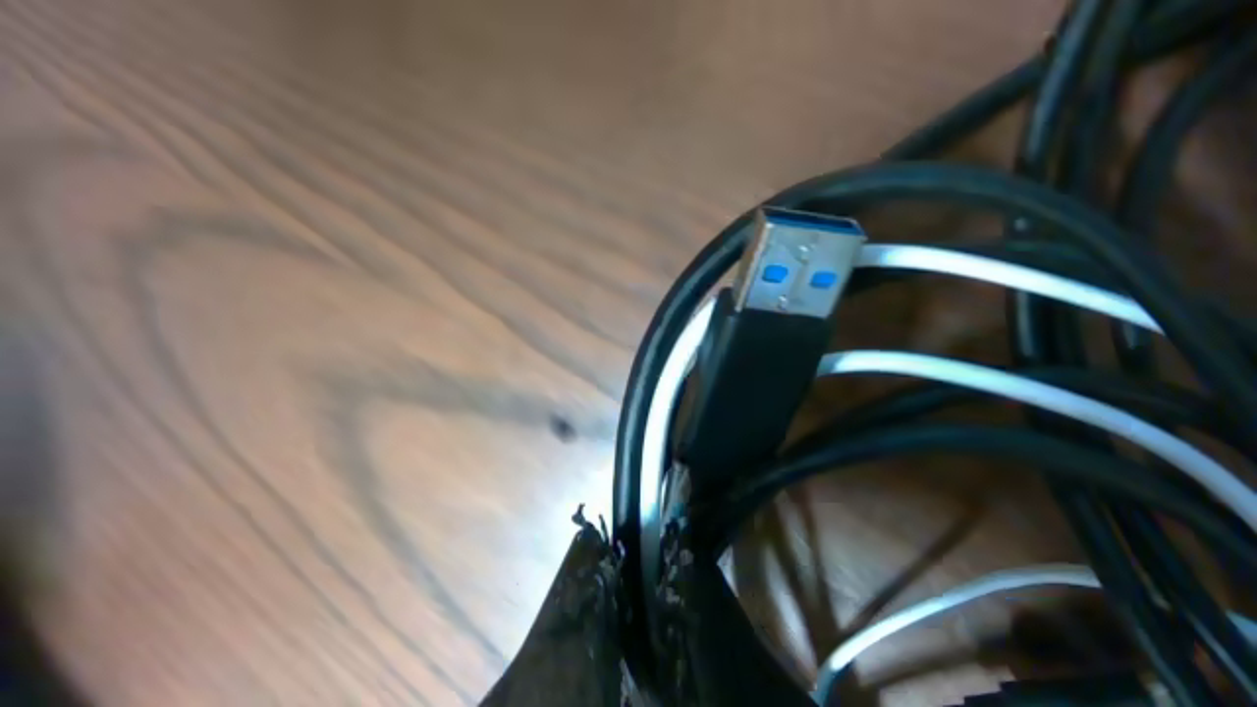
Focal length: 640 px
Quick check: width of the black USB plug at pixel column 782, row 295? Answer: Best guess: 1.6 cm.
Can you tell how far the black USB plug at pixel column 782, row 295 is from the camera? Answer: It's about 8.5 cm away.
